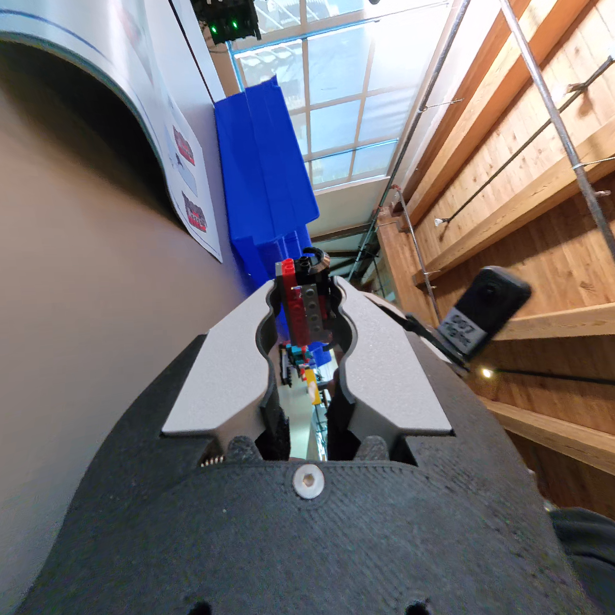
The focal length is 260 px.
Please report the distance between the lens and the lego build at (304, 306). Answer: Approximately 0.138 meters.
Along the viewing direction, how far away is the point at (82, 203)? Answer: Approximately 0.093 meters.
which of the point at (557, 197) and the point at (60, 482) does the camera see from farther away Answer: The point at (557, 197).
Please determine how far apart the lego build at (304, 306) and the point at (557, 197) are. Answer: Approximately 3.221 meters.
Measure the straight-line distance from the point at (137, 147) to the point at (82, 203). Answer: Approximately 0.069 meters.
